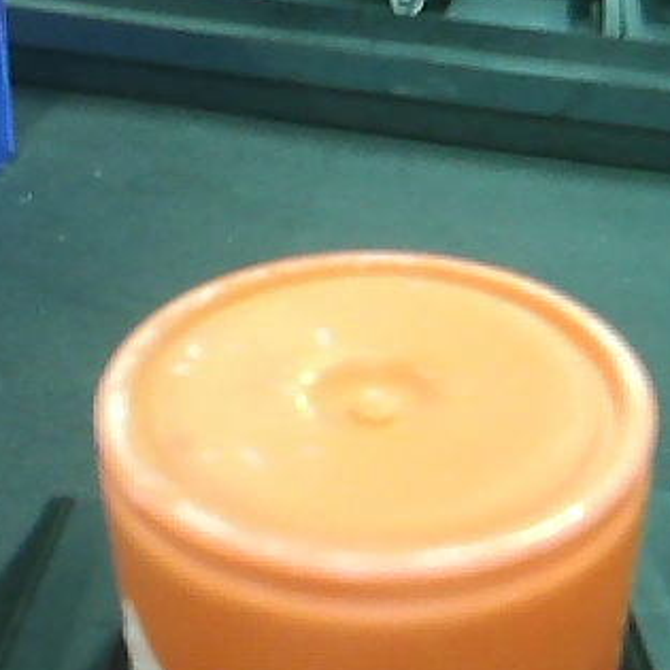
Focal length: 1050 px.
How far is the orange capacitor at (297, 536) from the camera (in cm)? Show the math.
Physical size ≈ 4.2 cm
Edge pixels: (111, 536), (641, 536)
Apparent size = 641 - 111 = 530 px
Distance from the camera = focal length × physical size / apparent size = 1050 × 4.2 / 530 = 8.3 cm
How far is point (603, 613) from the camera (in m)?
0.083
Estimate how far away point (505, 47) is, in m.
1.119
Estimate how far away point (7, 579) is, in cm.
9.8
